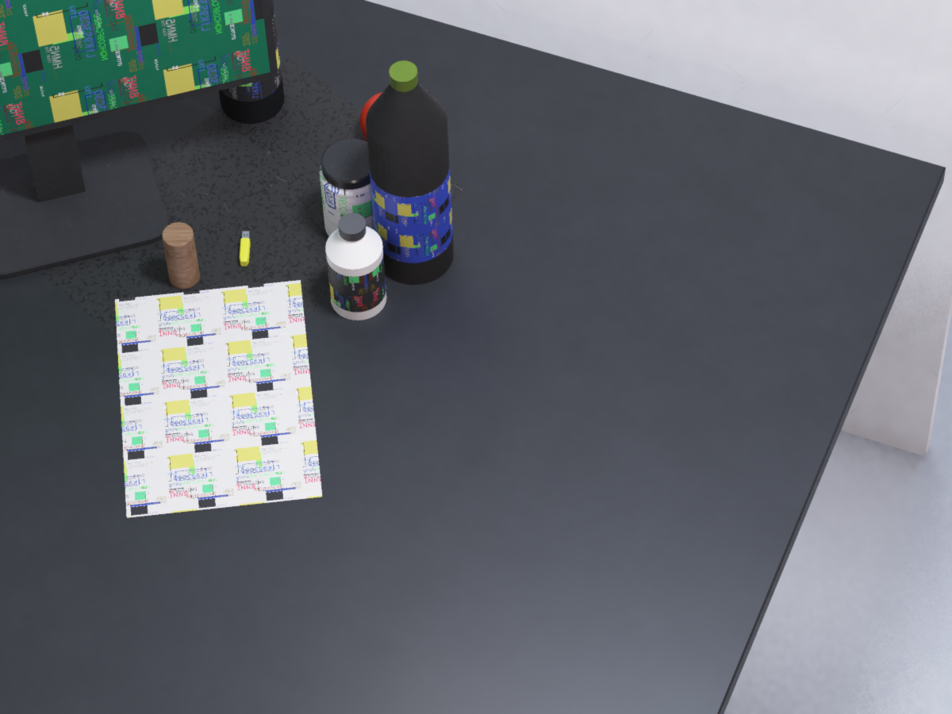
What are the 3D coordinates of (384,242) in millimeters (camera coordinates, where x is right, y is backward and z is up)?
(-102, -3399, 128)

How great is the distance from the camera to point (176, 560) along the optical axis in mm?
3228

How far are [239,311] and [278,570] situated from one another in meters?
0.350

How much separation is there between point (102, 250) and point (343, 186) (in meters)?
0.298

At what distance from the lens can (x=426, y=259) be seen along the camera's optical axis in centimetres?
340.6

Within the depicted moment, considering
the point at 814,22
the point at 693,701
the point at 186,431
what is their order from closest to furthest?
the point at 693,701 → the point at 186,431 → the point at 814,22

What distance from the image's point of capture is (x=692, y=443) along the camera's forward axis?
10.831 feet

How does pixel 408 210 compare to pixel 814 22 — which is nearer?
pixel 408 210

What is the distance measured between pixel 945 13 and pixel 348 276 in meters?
0.764

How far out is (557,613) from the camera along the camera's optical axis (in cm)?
317.7

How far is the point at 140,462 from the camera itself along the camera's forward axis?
10.836 ft

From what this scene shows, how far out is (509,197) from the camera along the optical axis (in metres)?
3.512

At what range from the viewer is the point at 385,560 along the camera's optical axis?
126.82 inches

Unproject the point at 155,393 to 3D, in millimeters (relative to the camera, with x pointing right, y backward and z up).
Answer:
(-353, -3358, -40)

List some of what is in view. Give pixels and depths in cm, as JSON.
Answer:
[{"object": "cylinder", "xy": [181, 255], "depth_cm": 339.5}]

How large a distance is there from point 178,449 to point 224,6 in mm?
486

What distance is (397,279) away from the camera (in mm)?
3439
